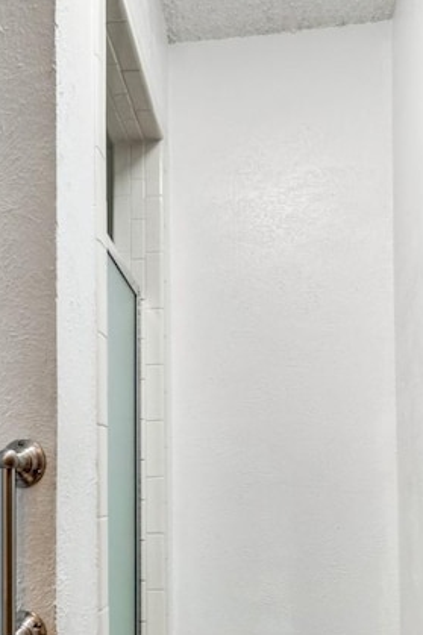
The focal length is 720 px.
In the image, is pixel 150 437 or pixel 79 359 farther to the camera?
pixel 150 437

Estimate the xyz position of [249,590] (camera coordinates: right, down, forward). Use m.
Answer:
(0.12, 0.81, 2.03)

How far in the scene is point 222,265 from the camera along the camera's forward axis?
7.49 feet

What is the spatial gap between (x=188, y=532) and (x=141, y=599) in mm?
258

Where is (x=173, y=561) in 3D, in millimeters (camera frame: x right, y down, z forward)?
(-114, 739, 2082)

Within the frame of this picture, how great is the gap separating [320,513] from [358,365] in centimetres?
45

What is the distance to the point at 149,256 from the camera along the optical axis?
2.16 m

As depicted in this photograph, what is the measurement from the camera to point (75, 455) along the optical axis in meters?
1.02

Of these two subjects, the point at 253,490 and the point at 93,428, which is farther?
the point at 253,490

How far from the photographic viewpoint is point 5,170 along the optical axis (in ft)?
3.38

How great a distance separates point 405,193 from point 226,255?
0.54 meters

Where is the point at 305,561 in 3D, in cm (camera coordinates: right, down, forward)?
(28, 72, 204)

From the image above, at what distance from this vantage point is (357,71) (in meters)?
2.38

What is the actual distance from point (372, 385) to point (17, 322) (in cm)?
140

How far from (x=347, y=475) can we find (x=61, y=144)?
1398mm

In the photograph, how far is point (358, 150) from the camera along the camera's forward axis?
2.32m

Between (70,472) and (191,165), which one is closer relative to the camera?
(70,472)

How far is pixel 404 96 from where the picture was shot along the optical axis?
85.1 inches

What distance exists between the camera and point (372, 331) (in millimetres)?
2197

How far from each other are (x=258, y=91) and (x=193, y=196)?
0.37 meters

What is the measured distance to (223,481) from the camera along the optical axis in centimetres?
213
